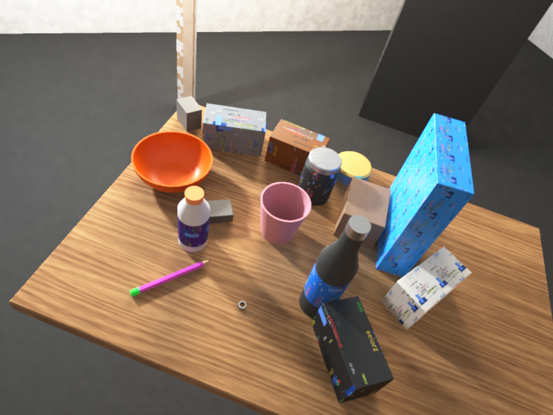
depth from camera for the bottle near (193, 220)
I need it in inches. Leave out the unit. 25.4
How far is point (238, 352) from where the picture was taken in inches? Leave out the unit. 24.3
How far does the box near (234, 129) lie from the point of view of this shot in inches? Leave out the unit. 33.1
How far away from the viewer does the pencil near (167, 278) sit in inches? Leave out the unit. 26.2
The jar near (320, 174) or point (500, 192), which one's closer? jar near (320, 174)
Which is nearer to us in this shot, point (137, 410) or point (177, 136)? point (177, 136)
Which of these two is further from the camera: point (227, 191), point (184, 234)? point (227, 191)
How far does the camera sit from point (174, 225) in inches? Leave out the unit. 29.3
